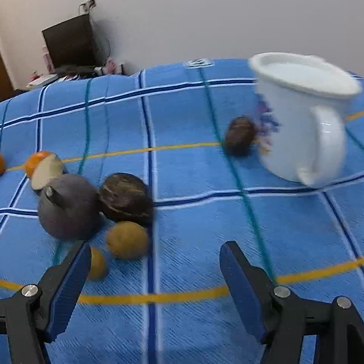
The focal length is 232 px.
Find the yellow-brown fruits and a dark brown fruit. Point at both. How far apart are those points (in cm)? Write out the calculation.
Yellow-brown fruits: at (128, 240), depth ≈ 14.8 cm
Dark brown fruit: at (126, 203), depth ≈ 16.2 cm
Gap in the image plane ≈ 2.3 cm
Depth gap = 16.2 − 14.8 = 1.4 cm
Distance = √(gap in the image plane² + depth gap²) = √(2.3² + 1.4²) = 2.7 cm
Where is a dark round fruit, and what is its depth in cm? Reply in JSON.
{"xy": [241, 135], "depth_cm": 20.4}
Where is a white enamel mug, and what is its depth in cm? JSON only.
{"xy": [302, 120], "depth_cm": 14.0}
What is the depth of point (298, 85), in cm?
12.3
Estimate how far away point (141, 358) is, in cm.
10.5
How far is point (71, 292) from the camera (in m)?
0.08
